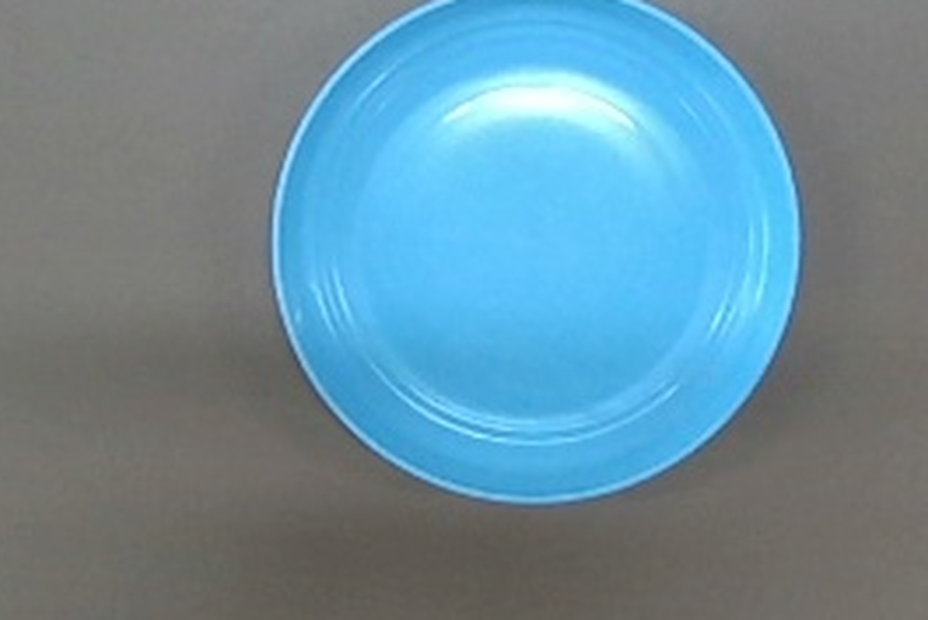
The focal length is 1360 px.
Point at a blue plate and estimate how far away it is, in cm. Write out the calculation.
Position in the image: (534, 211)
Endpoints: (274, 241), (796, 241)
Apparent span = 796 - 274 = 522 px
Actual span ≈ 19.5 cm
Depth = focal length × actual span / apparent span = 1360 × 19.5 / 522 = 50.8 cm
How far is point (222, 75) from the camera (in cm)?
51.9
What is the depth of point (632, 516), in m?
0.548
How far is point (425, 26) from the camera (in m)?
0.500
